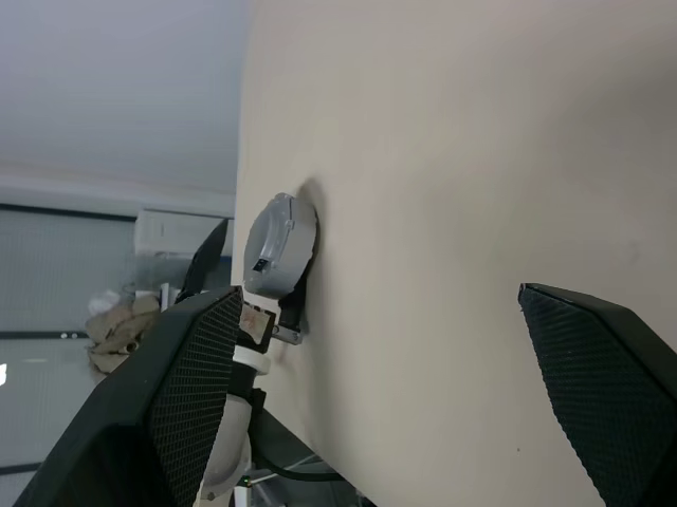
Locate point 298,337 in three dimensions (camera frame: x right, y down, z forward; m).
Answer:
(-0.031, 0.075, 0.372)

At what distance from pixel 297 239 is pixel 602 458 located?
29.2cm

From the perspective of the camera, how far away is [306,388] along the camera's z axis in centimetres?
36.3

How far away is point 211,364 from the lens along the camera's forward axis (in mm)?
80

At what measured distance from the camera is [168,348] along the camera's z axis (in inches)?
2.60

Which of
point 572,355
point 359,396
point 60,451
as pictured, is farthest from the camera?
point 359,396

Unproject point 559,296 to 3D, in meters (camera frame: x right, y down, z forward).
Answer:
(0.047, 0.009, 0.086)

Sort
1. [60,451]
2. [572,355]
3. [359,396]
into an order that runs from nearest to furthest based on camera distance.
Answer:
[60,451], [572,355], [359,396]

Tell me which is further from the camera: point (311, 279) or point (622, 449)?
point (311, 279)

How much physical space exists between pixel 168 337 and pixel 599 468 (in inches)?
3.07

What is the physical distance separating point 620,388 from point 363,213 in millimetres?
230

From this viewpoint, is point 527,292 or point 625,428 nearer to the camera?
point 625,428

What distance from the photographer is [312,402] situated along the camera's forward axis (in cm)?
34.9

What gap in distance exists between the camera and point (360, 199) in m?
0.295

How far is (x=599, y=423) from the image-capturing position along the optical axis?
0.073 m

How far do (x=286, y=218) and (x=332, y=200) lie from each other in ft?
0.140

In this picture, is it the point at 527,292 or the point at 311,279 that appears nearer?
the point at 527,292

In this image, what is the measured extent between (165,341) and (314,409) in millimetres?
302

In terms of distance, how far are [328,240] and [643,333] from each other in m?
0.278

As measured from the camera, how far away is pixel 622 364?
6.7 cm

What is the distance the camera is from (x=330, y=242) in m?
0.338

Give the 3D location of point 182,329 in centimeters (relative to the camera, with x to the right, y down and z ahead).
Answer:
(-2.5, 1.3, 7.0)

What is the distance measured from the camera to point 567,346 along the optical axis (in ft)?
0.269
